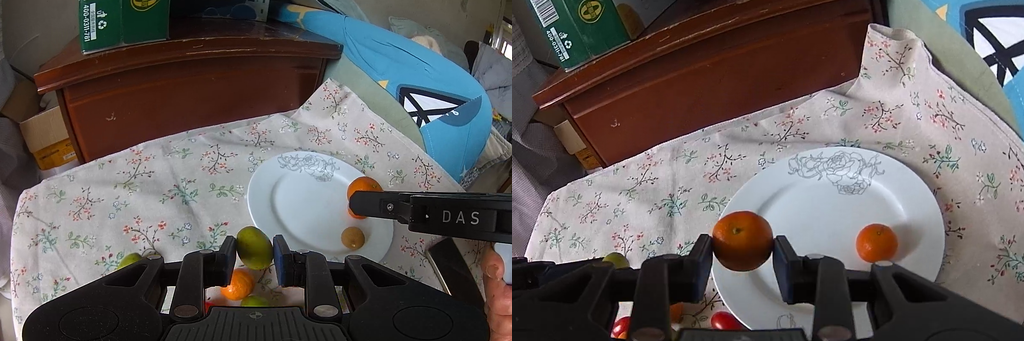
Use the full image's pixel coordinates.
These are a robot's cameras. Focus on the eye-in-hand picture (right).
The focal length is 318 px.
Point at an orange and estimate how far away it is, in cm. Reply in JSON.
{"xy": [743, 240], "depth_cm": 13.6}
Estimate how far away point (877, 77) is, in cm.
34.5
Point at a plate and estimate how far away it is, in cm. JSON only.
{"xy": [907, 196], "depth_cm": 25.3}
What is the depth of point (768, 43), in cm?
35.4
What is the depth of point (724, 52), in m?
0.359
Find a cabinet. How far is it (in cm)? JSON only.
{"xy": [727, 69], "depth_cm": 37.5}
